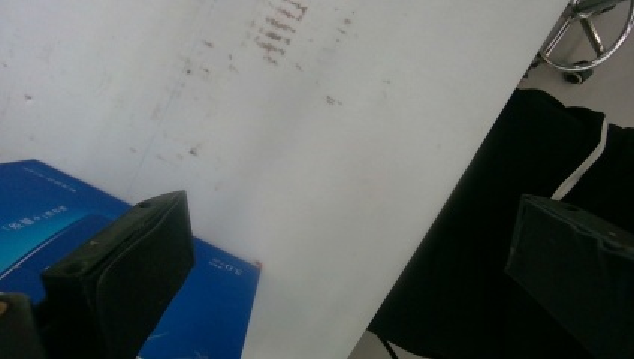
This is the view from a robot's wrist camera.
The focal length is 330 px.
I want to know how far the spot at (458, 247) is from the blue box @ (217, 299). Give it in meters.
0.323 meters

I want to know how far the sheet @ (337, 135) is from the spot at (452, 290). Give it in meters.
0.277 meters

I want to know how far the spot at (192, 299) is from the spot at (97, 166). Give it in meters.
0.175 meters

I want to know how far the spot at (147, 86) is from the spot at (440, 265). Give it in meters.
0.407 meters

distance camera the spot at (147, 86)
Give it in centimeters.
30.8 centimeters

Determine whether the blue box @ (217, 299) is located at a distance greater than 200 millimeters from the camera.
Yes

